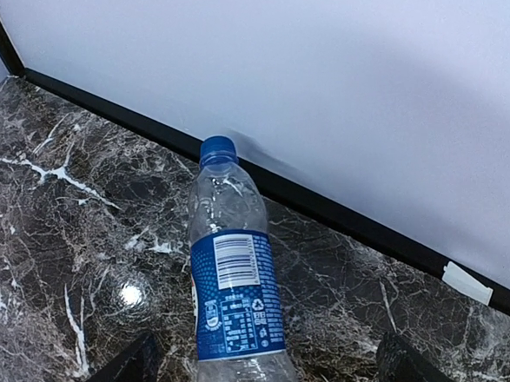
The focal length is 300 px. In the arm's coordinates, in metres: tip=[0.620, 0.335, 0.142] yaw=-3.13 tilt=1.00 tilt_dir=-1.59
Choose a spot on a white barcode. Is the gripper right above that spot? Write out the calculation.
White barcode: at (234, 248)
Where the gripper would land: (263, 356)
Offset right in the image ≈ -0.018 m
Offset up in the image ≈ 0.064 m
Image right, in the arm's axes = (cos(yaw), sin(yaw)) = (cos(-3.13), sin(-3.13)) = (-1.000, -0.012)
Image up, in the arm's axes = (-sin(yaw), cos(yaw)) = (0.012, -1.000)
Move = offset right × image right + offset up × image up = -0.018 × (-1.000, -0.012) + 0.064 × (0.012, -1.000) = (0.019, -0.064) m
New position = tip + move = (0.620, 0.335) + (0.019, -0.064) = (0.639, 0.271) m
Length of the move = √(0.019² + (-0.064)²) = 0.067 m
Lined up (within 0.02 m)? 0.067 ≥ 0.02, so no
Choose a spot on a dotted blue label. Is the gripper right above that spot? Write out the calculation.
Dotted blue label: at (239, 319)
Where the gripper would land: (263, 356)
Offset right in the image ≈ -0.014 m
Offset up in the image ≈ 0.021 m
Image right, in the arm's axes = (cos(yaw), sin(yaw)) = (cos(-3.13), sin(-3.13)) = (-1.000, -0.012)
Image up, in the arm's axes = (-sin(yaw), cos(yaw)) = (0.012, -1.000)
Move = offset right × image right + offset up × image up = -0.014 × (-1.000, -0.012) + 0.021 × (0.012, -1.000) = (0.014, -0.021) m
New position = tip + move = (0.620, 0.335) + (0.014, -0.021) = (0.634, 0.314) m
Length of the move = √(0.014² + (-0.021)²) = 0.025 m
Lined up (within 0.02 m)? 0.025 ≥ 0.02, so no
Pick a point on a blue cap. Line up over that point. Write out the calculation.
Blue cap: at (218, 147)
Where the gripper would land: (263, 356)
Offset right in the image ≈ -0.035 m
Offset up in the image ≈ 0.150 m
Image right, in the arm's axes = (cos(yaw), sin(yaw)) = (cos(-3.13), sin(-3.13)) = (-1.000, -0.012)
Image up, in the arm's axes = (-sin(yaw), cos(yaw)) = (0.012, -1.000)
Move = offset right × image right + offset up × image up = -0.035 × (-1.000, -0.012) + 0.150 × (0.012, -1.000) = (0.037, -0.150) m
New position = tip + move = (0.620, 0.335) + (0.037, -0.150) = (0.657, 0.185) m
Length of the move = √(0.037² + (-0.150)²) = 0.154 m
Already lined up (within 0.02 m)? 0.154 ≥ 0.02, so no
